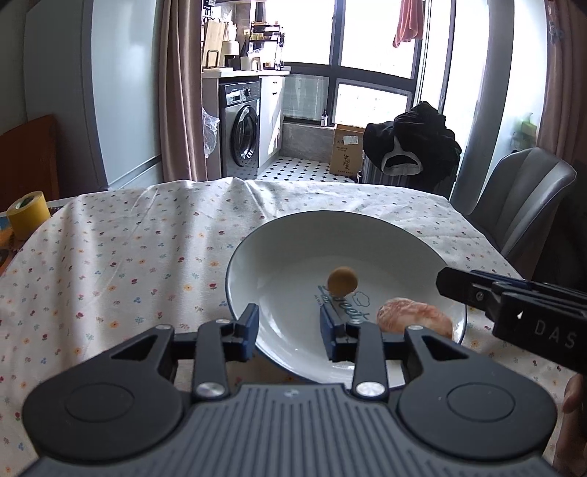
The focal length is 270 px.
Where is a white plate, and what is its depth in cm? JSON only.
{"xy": [280, 269], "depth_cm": 25.3}
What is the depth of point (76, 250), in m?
0.249
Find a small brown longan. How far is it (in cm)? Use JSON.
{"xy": [343, 280], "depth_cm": 22.6}
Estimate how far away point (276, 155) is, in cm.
260.6
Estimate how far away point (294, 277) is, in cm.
25.3
